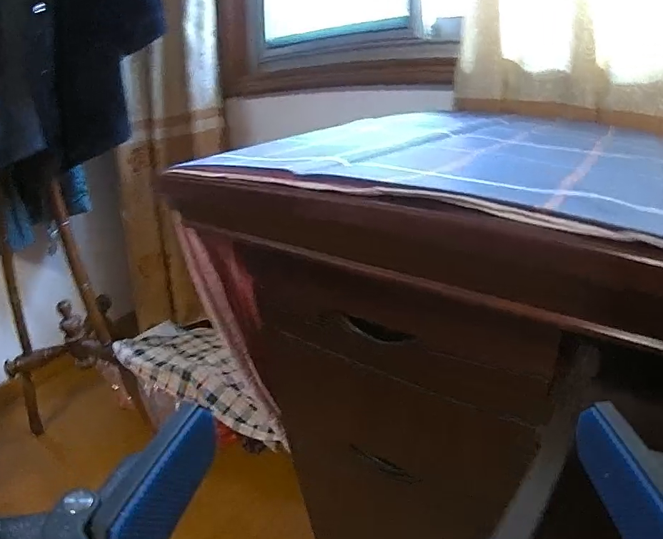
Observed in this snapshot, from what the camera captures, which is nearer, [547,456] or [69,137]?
[547,456]

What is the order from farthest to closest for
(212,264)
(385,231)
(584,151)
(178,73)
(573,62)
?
(178,73) > (573,62) > (212,264) > (584,151) > (385,231)

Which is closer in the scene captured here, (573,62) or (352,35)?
(573,62)

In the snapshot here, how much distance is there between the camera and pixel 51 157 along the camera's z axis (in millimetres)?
812

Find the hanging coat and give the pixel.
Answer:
(22, 8)

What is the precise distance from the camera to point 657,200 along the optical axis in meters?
0.200

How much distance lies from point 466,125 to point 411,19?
1.676 feet

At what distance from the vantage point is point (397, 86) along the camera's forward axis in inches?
34.38

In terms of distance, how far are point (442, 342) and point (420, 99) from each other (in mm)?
689

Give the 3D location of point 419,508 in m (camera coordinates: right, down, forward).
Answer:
(0.087, 0.257, 0.413)

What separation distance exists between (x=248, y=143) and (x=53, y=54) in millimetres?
663

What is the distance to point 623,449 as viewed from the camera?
0.076 metres

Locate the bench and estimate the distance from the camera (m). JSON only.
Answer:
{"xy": [479, 223], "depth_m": 0.200}

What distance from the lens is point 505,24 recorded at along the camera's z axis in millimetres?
634

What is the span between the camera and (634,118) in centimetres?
55.4

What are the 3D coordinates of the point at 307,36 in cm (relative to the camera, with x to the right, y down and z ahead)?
(-8.3, -63.3, 107.3)

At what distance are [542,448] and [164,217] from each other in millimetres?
1341

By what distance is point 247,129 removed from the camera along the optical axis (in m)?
1.256

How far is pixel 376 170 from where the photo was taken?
27.6 cm
